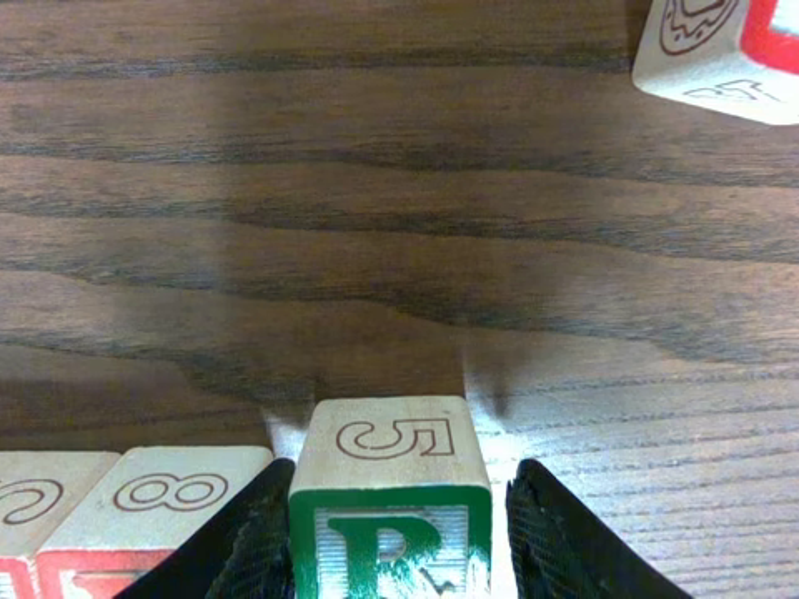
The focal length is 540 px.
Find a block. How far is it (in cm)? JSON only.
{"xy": [390, 499], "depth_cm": 7.7}
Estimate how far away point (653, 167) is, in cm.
9.6
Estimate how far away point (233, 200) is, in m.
0.097
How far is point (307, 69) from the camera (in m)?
0.091
